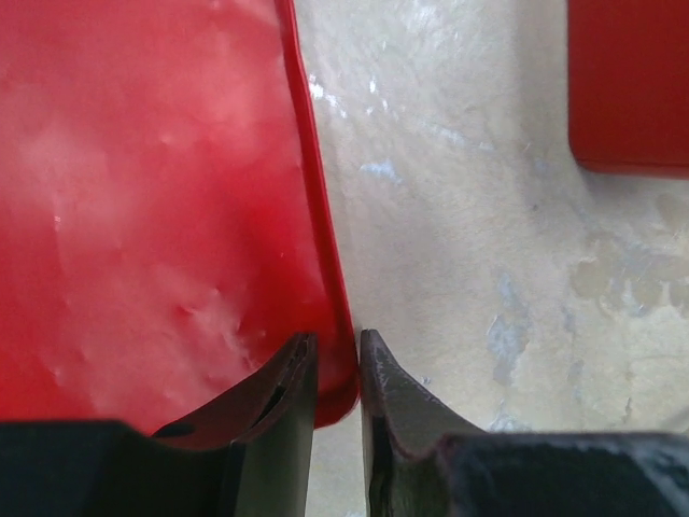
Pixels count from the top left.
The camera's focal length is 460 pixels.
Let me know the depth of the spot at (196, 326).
147 mm
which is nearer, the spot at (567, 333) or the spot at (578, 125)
the spot at (578, 125)
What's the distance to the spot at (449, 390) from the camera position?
163 mm
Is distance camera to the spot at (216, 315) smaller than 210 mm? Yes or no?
yes
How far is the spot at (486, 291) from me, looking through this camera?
155 mm
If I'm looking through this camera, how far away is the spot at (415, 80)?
139 mm
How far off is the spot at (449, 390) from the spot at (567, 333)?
47 mm
